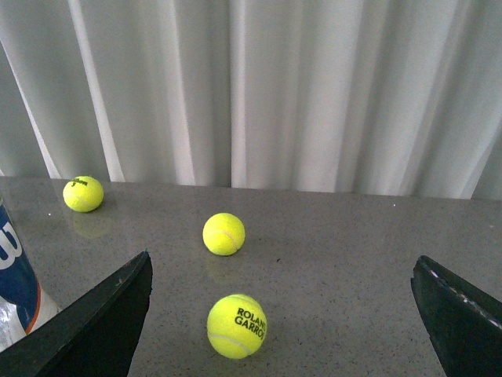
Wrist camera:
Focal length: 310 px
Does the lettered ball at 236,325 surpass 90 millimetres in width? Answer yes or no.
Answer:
No.
